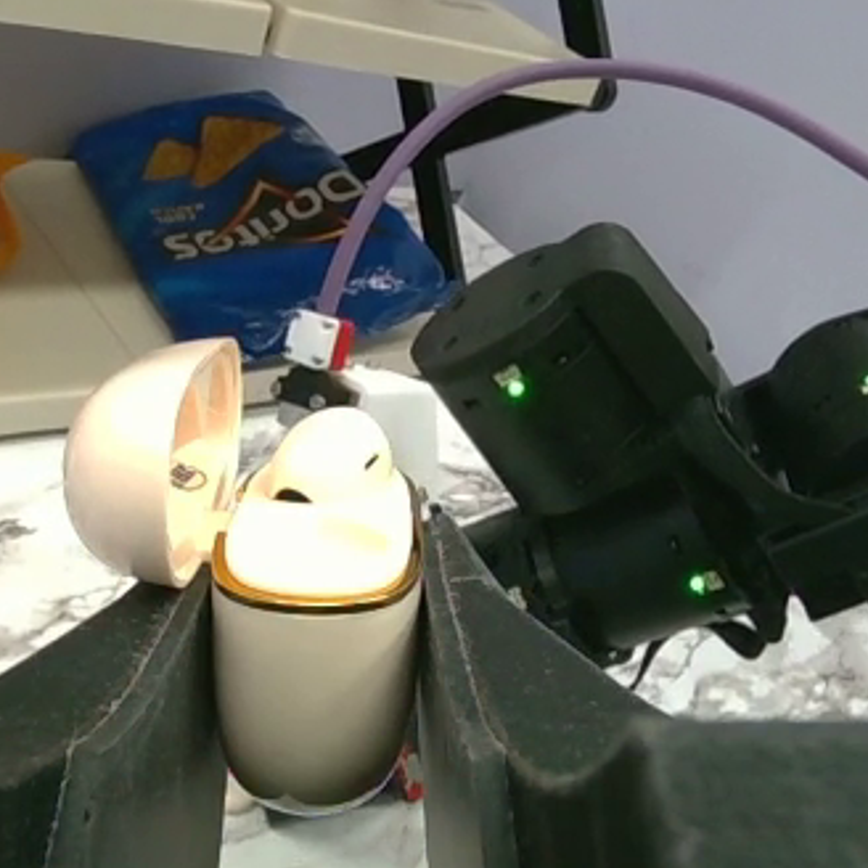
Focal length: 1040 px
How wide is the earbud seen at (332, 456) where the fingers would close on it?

1.6cm.

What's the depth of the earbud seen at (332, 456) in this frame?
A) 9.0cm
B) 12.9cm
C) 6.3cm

B) 12.9cm

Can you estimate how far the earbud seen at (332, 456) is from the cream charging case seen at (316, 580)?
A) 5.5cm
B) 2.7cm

B) 2.7cm

